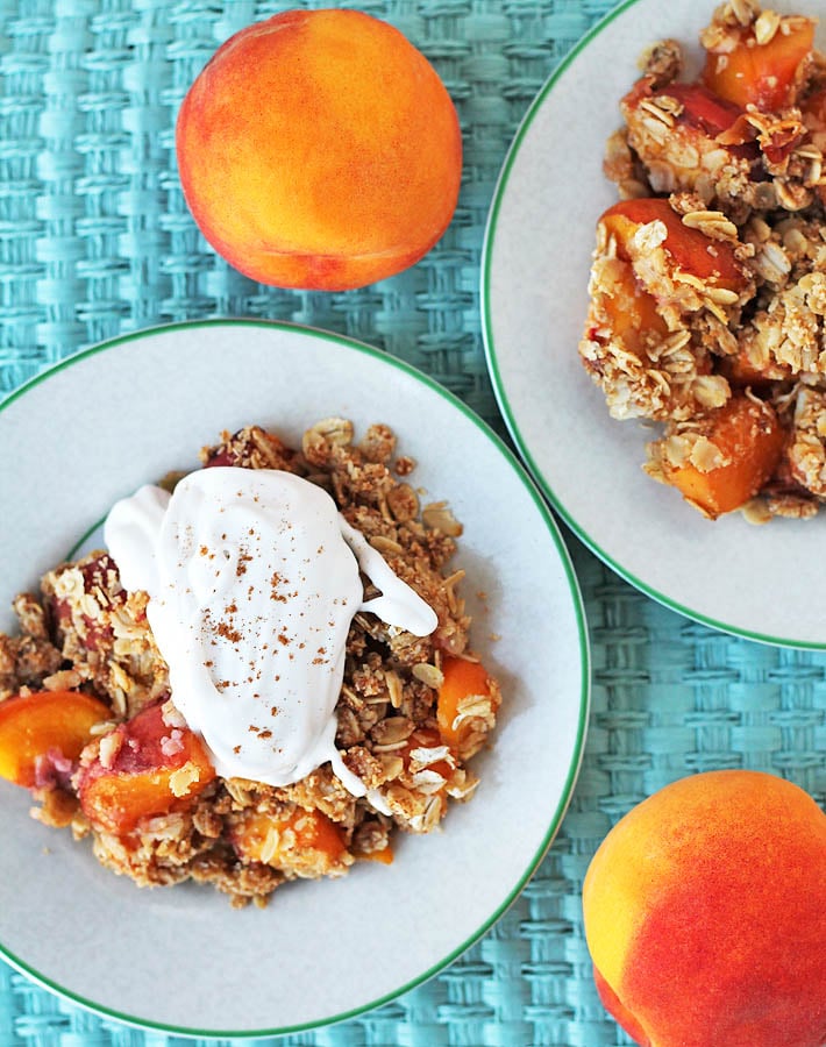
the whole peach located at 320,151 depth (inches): 17.2
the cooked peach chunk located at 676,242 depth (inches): 17.5
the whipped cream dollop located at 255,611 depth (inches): 17.6
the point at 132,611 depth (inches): 18.1
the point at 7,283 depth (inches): 20.0
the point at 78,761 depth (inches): 18.3
